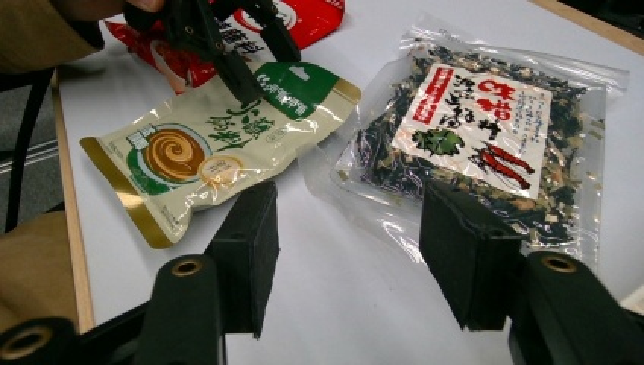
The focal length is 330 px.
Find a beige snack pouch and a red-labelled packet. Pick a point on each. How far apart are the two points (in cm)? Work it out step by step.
Beige snack pouch: pixel (208, 145), depth ≈ 24.9 cm
Red-labelled packet: pixel (312, 17), depth ≈ 36.6 cm
Difference in the image plane ≈ 17.2 cm
Depth difference = 36.6 - 24.9 = 11.7 cm
Total distance = √(difference in the image plane² + depth difference²) = √(17.2² + 11.7²) = 20.8 cm
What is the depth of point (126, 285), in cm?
19.6
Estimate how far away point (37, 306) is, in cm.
25.0
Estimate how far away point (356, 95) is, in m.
0.25
